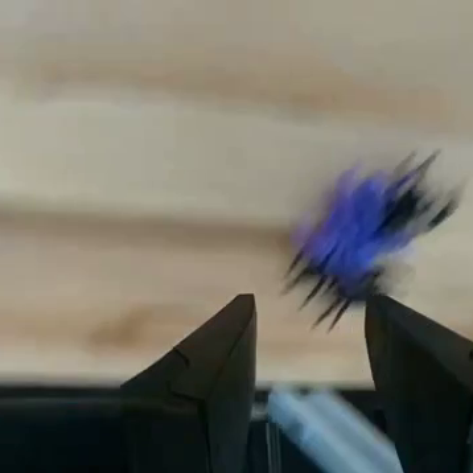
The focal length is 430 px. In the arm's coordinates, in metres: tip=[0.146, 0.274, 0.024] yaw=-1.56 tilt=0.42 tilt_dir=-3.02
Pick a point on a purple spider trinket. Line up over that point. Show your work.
Purple spider trinket: pixel (365, 234)
Going straight down, the gripper lands at: (307, 232)
Offset right in the picture ≈ 0.017 m
Offset up in the picture ≈ 0.000 m
Picture right, in the arm's axes = (cos(yaw), sin(yaw)) = (cos(-1.56), sin(-1.56)) = (0.011, -1.000)
Picture up, in the arm's axes = (-sin(yaw), cos(yaw)) = (1.000, 0.011)
Move = offset right * picture right + offset up * picture up = 0.017 * (0.011, -1.000) + 0.000 * (1.000, 0.011) = (0.000, -0.017) m
New position = tip + move = (0.146, 0.274) + (0.000, -0.017) = (0.146, 0.257) m
Distance to move = sqrt(0.000^2 + (-0.017)^2) = 0.017 m
Lined up already (within 0.02 m)? 0.017 < 0.02, so yes
